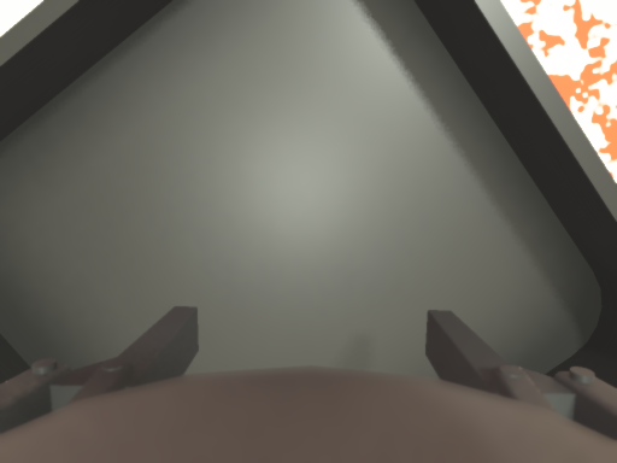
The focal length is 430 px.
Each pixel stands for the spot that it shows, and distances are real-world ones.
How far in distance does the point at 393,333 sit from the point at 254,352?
2.57 inches

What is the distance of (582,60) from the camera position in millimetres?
186

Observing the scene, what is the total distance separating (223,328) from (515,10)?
0.189 m

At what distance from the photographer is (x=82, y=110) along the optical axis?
0.184 m

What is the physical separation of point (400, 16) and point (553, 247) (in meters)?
0.122

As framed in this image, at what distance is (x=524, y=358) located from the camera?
202 millimetres

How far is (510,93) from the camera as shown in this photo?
0.525ft

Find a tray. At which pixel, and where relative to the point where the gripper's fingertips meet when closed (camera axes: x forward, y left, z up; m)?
[297, 187], offset (0.048, 0.006, 0.052)

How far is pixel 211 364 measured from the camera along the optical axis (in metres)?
0.202

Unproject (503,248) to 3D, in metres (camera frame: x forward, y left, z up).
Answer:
(0.195, -0.088, -0.008)

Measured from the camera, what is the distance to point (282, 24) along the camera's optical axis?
0.180m

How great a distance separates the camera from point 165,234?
0.193m

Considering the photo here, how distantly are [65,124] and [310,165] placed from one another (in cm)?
10.7

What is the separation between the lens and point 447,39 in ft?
0.575

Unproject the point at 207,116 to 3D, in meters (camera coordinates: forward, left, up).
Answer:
(0.185, 0.043, 0.050)
